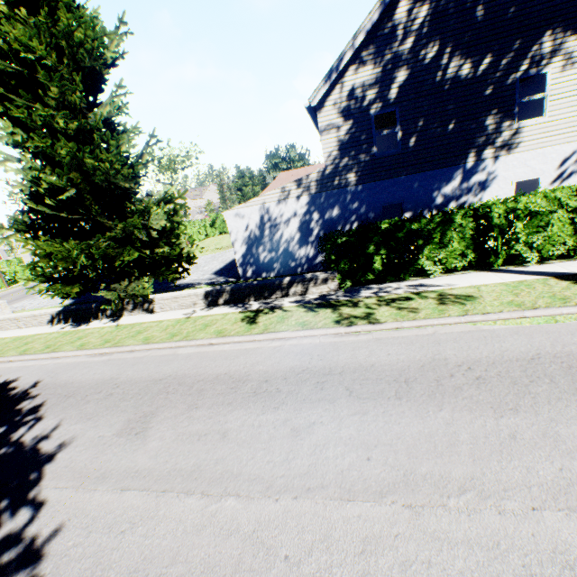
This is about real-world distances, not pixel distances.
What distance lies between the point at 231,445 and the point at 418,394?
3.33m

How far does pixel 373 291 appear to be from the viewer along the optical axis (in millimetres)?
9742

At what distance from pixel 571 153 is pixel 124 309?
18589 mm

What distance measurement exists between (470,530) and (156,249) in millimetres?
12819

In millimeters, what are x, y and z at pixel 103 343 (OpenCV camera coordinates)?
(-6397, 1914, 9961)

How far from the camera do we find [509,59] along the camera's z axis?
10.1 metres

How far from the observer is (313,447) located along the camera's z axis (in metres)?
4.44

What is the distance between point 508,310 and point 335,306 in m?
4.38

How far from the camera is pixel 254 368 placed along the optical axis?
688 centimetres

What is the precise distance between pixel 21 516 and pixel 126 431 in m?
1.68

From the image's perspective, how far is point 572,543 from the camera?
2.82 meters

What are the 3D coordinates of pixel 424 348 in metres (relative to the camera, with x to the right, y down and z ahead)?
(2.98, 1.32, 6.33)

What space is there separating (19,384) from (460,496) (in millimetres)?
11180

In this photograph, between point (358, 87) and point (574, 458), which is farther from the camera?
point (358, 87)

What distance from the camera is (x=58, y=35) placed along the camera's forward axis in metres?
8.97

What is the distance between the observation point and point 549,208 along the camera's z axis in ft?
28.5

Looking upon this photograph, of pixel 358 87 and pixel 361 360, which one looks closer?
pixel 361 360

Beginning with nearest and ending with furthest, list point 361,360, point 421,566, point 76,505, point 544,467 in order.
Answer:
point 421,566 < point 544,467 < point 76,505 < point 361,360

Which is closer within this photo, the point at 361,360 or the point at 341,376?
the point at 341,376

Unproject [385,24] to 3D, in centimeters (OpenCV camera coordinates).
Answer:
(350, -952, 1041)

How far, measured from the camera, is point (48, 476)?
492 centimetres

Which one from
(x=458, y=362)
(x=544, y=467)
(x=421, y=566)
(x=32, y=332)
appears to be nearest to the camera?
(x=421, y=566)

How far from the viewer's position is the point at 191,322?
10.3m
